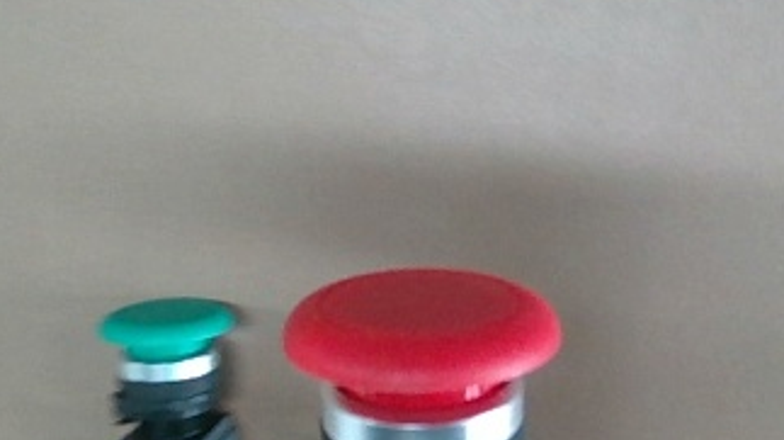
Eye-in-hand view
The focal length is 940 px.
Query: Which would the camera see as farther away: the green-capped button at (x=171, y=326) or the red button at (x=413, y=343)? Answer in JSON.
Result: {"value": "green-capped button"}
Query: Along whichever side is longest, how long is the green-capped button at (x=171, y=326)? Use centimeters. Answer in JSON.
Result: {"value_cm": 3.7}
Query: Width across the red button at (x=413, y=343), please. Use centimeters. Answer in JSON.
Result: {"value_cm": 3.9}
